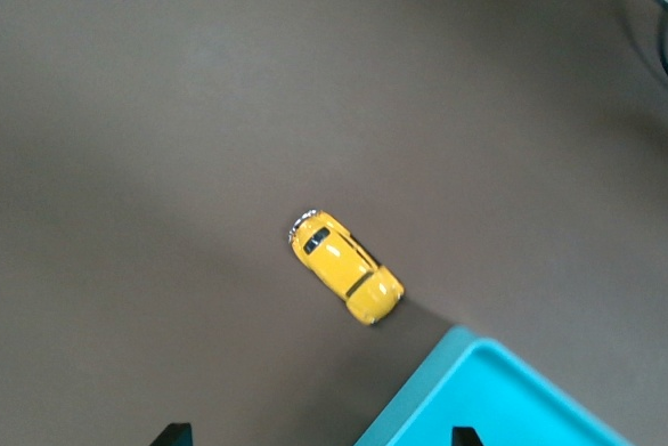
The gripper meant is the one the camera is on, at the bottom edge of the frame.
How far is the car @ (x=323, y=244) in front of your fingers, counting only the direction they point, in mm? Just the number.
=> 207
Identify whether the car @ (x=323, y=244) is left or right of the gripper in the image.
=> left
